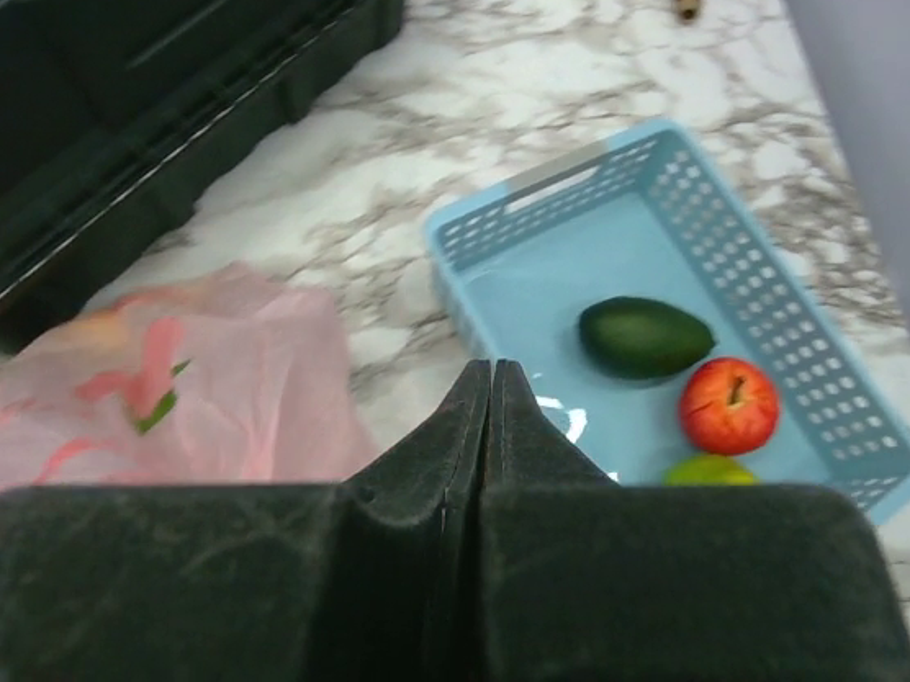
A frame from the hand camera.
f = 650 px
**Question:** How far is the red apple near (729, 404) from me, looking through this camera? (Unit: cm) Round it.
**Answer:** It's 41 centimeters away.

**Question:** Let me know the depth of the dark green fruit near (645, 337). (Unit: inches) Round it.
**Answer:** Somewhere near 17 inches.

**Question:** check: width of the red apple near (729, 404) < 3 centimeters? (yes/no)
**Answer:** no

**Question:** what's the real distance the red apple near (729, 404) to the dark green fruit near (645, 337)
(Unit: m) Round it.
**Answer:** approx 0.07 meters

